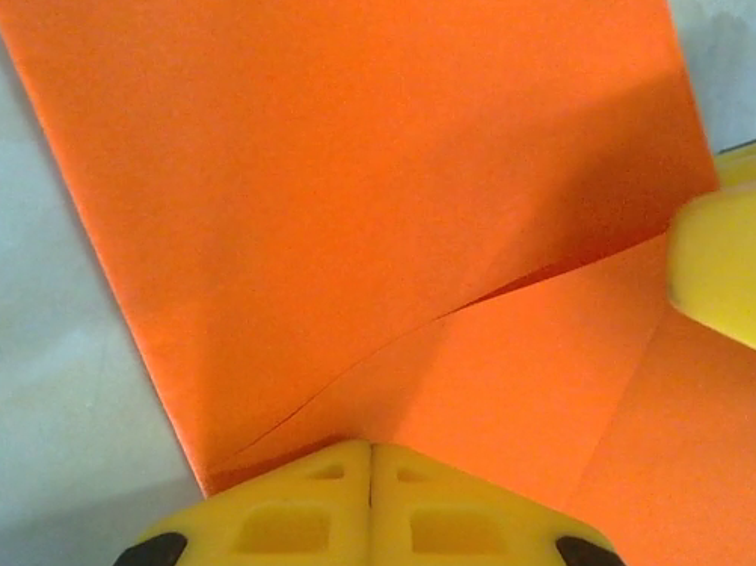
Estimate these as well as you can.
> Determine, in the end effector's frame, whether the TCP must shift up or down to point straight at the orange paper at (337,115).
up
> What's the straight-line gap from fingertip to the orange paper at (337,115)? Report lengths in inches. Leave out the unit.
2.2
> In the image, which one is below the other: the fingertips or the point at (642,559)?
the point at (642,559)
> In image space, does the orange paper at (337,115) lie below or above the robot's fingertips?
above
